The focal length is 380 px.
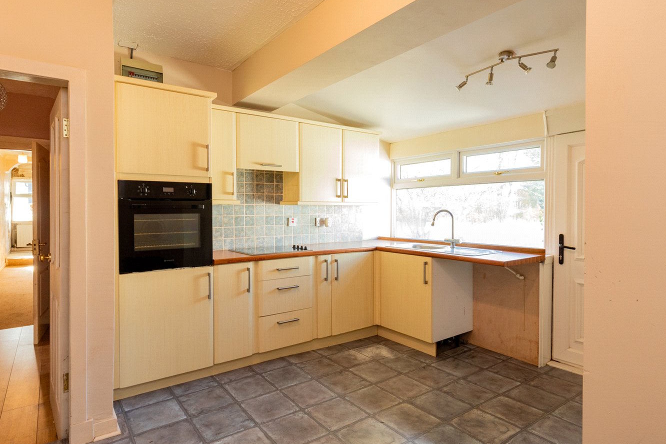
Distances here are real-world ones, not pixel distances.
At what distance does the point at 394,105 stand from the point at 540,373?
2464 mm

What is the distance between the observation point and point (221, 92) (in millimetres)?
3355

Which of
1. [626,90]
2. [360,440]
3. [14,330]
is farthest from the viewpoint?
[14,330]

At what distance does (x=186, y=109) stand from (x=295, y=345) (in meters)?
2.04

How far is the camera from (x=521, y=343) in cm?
321

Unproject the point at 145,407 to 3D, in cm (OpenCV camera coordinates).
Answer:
(-117, 116, 238)

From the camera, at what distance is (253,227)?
353cm

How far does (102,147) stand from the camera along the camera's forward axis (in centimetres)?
201

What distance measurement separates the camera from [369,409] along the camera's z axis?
2.35 m

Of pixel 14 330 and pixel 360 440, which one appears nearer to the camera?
pixel 360 440

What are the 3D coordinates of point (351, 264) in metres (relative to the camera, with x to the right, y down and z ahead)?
(0.17, 0.39, 3.52)

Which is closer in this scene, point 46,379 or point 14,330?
point 46,379

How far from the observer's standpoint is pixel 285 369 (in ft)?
9.66

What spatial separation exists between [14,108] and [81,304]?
2.70 meters

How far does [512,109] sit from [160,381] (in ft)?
11.1

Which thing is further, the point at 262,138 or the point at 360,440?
the point at 262,138

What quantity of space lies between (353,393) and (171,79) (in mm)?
2792

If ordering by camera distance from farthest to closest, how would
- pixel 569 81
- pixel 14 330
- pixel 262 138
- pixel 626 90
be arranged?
pixel 14 330 > pixel 262 138 > pixel 569 81 > pixel 626 90

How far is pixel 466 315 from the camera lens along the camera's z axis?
3.51 m

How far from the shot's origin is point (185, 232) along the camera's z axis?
2672 millimetres

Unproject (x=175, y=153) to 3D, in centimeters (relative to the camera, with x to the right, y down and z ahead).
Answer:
(-108, -47, 260)

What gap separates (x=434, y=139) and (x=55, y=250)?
337 cm

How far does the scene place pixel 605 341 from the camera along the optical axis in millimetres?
1072
